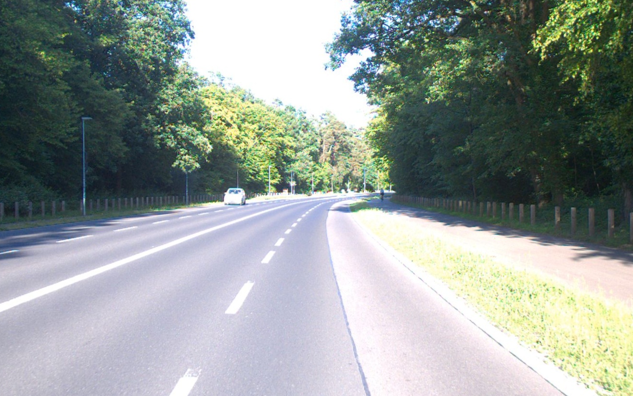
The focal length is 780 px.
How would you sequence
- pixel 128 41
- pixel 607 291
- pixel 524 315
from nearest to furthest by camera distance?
pixel 524 315 → pixel 607 291 → pixel 128 41

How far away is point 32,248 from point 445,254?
9947 mm

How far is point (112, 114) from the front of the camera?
51888mm

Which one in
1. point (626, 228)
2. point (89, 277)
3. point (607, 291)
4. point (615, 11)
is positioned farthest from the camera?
point (626, 228)

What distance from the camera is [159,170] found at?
7077cm

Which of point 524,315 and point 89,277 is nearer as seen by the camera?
point 524,315

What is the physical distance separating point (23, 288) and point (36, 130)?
29985 millimetres

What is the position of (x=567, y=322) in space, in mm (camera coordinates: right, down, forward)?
(2779, 1313, 8604)

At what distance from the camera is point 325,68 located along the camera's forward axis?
36.8m

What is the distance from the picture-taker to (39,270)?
1415cm

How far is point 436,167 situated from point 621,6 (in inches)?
1840

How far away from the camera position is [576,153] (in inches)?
1428

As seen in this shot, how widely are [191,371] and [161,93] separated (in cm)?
5540

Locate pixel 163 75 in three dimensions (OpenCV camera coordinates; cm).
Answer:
(-1236, -949, 6298)

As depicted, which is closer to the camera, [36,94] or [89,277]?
[89,277]

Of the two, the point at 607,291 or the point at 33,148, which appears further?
the point at 33,148

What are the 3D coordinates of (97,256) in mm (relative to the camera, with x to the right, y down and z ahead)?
(-4836, 1218, 17215)

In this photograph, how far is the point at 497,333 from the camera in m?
8.51

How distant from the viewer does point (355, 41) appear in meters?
35.8

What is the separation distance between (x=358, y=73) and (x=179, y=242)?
19070mm

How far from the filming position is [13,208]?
37973 millimetres

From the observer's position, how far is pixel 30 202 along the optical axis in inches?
1529

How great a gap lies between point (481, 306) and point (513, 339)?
7.57ft
